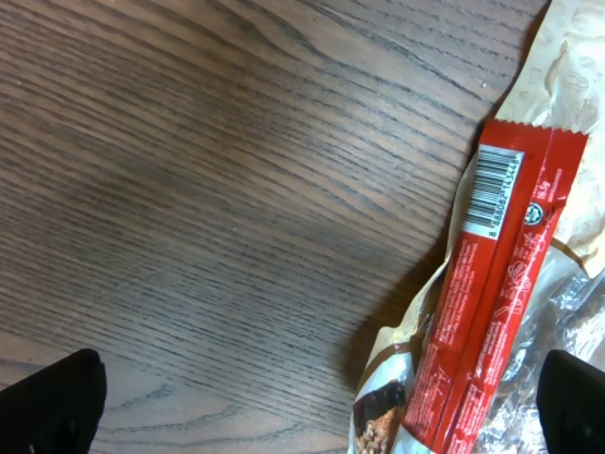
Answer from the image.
Prompt: Along the gripper frame's vertical axis, how far is the red wrapper at 530,157 from where the gripper points?
(A) down by 32 millimetres (B) up by 32 millimetres
Response: (B)

Prompt: How far ahead along the tool axis is the red wrapper at 530,157 from the TCP?
(A) 43 millimetres (B) 69 millimetres
Response: (B)

Prompt: does the gripper need to shift left to line up with the red wrapper at 530,157
(A) No (B) Yes
Response: (A)

